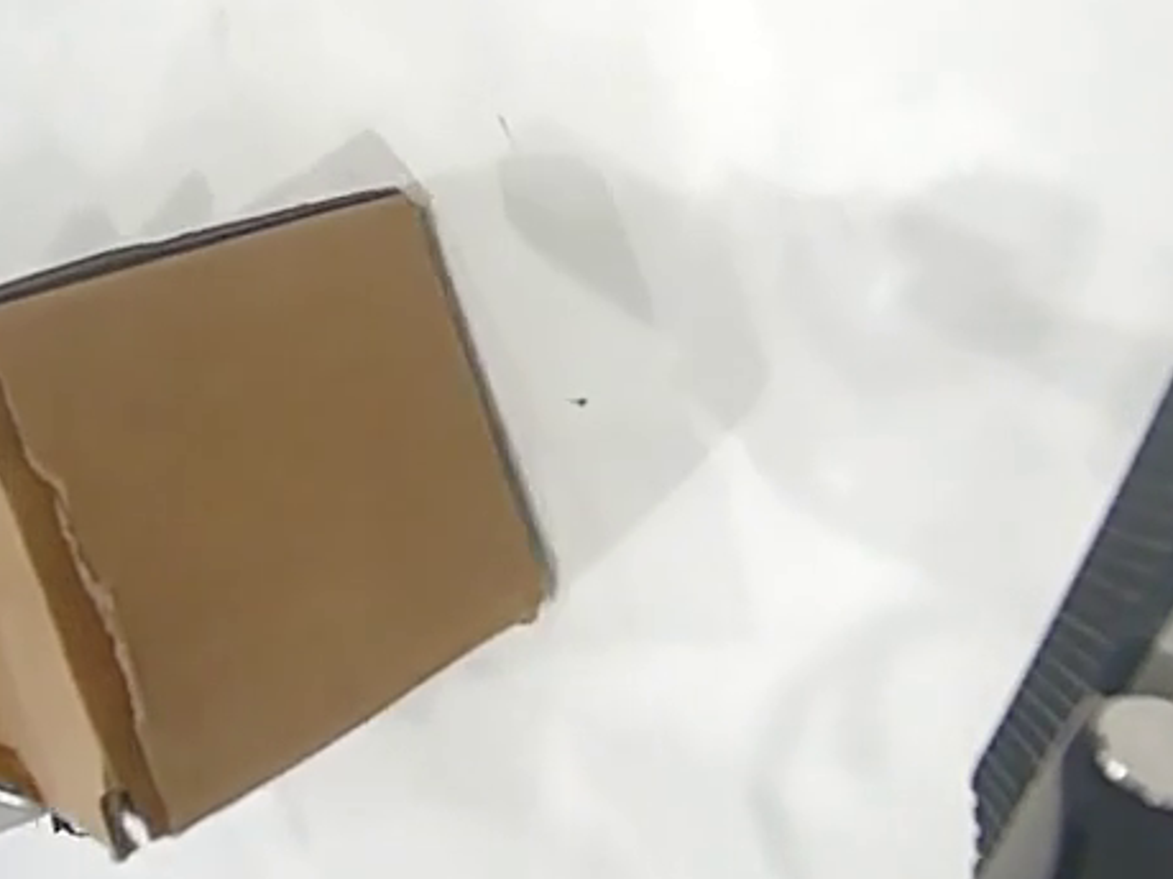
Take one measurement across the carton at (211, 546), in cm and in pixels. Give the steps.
Actual size ≈ 8.4 cm
Edge pixels: (107, 253), (291, 768)
Size in the image = √((291 - 107)² + (768 - 253)²) = 547 px
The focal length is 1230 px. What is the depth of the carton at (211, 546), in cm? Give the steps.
Distance from the camera = focal length · actual size / size in the image = 1230 · 8.4 / 547 = 18.9 cm
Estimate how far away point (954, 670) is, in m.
0.171
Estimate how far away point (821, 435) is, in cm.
17.3
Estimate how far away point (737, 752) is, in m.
0.205
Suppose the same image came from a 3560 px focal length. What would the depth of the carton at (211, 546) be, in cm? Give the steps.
Distance from the camera = focal length · actual size / size in the image = 3560 · 8.4 / 547 = 54.7 cm
